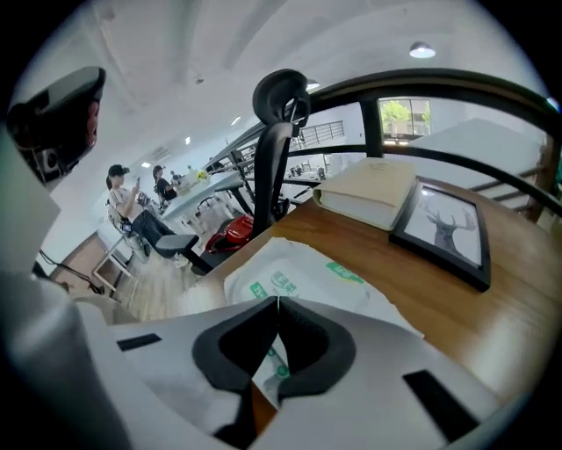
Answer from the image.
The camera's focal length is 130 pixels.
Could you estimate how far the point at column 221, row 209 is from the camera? approx. 2722 mm
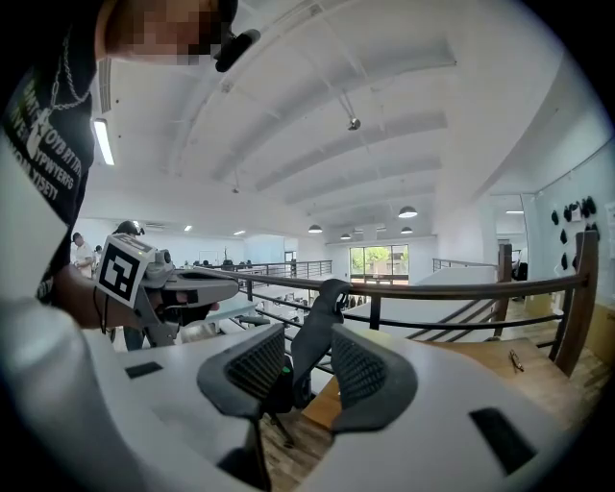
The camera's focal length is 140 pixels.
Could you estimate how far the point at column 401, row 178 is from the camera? approx. 3724 mm
